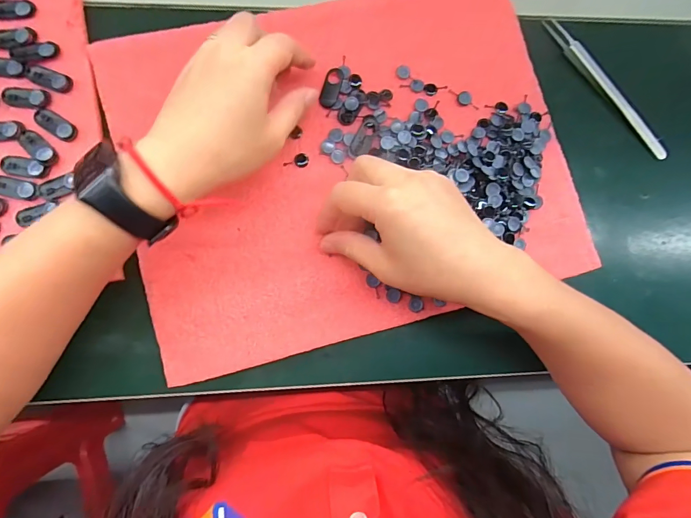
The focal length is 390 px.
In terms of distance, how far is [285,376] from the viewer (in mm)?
287

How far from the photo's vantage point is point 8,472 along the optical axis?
760 millimetres

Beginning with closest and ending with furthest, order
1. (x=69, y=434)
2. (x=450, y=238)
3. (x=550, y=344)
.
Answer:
(x=450, y=238) < (x=550, y=344) < (x=69, y=434)

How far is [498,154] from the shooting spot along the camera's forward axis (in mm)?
305

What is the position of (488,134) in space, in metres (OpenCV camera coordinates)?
(0.114, -0.100, 0.314)

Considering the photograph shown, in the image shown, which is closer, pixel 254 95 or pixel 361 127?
pixel 254 95

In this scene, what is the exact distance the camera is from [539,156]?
0.31m

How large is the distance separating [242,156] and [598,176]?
29.8 cm

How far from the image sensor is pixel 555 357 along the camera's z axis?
27.1 cm

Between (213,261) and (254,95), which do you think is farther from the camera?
(213,261)

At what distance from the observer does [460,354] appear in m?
0.31

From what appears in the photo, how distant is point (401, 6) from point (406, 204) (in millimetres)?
202

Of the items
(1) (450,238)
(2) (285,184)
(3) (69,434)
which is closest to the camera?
(1) (450,238)

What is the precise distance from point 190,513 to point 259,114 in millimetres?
230

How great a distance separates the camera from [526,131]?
31.5 cm

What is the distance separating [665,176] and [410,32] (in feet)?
0.84

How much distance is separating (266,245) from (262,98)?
0.10 meters

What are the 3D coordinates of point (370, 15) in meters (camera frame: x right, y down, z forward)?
(0.020, -0.198, 0.318)

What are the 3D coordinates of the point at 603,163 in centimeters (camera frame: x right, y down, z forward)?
(22.4, -8.3, 33.9)

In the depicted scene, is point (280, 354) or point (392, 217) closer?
point (392, 217)

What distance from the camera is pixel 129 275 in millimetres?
283

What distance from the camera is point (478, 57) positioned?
0.32 m

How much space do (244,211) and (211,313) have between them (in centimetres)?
7.8
